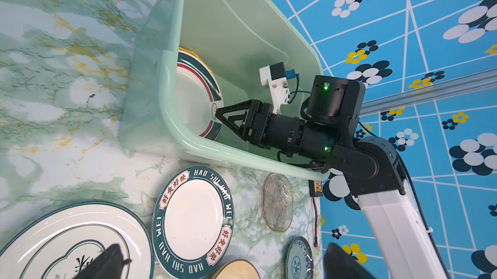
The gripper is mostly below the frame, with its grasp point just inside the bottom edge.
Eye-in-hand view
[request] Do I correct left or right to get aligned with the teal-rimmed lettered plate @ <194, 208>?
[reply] left
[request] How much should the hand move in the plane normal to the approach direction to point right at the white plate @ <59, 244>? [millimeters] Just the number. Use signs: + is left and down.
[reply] (197, 135)
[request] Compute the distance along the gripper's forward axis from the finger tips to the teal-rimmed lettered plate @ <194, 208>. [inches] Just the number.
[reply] 9.1
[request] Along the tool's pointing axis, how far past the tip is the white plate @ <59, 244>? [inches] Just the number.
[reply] 4.3
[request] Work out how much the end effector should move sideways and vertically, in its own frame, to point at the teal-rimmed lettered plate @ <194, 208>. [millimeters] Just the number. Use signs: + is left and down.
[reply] (49, 203)
